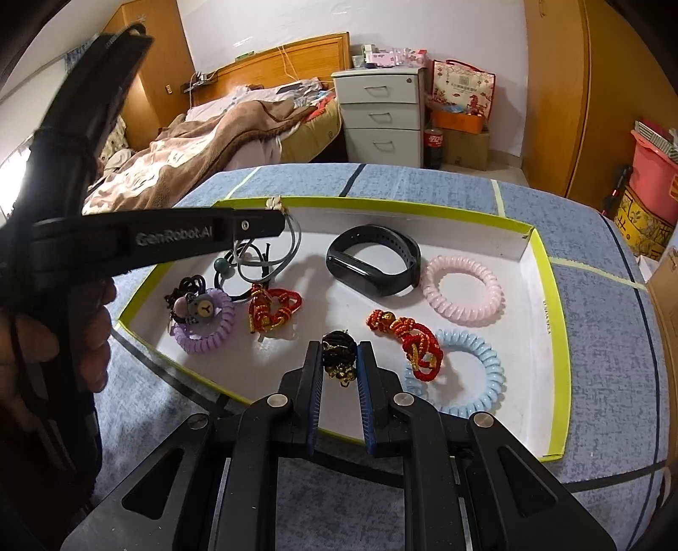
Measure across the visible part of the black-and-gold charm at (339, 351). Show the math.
Actual size ≈ 2.5 cm
Edges: (339, 330), (339, 381)
Apparent size = 381 − 330 = 51 px
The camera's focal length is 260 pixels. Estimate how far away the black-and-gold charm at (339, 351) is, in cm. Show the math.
Distance from the camera = focal length × actual size / apparent size = 260 × 2.5 / 51 = 12.7 cm
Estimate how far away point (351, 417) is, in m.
0.118
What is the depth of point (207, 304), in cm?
16.3
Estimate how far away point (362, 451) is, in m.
0.106
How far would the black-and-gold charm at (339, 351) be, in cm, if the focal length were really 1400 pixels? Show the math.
Distance from the camera = focal length × actual size / apparent size = 1400 × 2.5 / 51 = 68.6 cm
